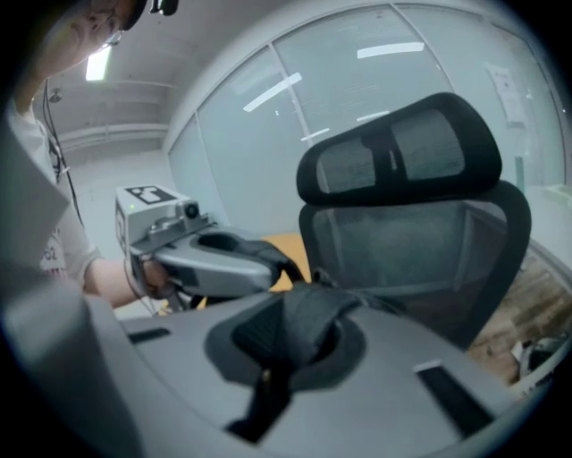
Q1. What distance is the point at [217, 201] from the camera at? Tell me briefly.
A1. Roughly 54.3 inches from the viewpoint.

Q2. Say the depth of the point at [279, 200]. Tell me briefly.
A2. Roughly 40.9 inches.

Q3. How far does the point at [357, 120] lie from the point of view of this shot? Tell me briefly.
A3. The point at [357, 120] sits about 25.2 inches away.

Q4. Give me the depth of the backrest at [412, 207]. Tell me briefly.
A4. About 7.8 inches.

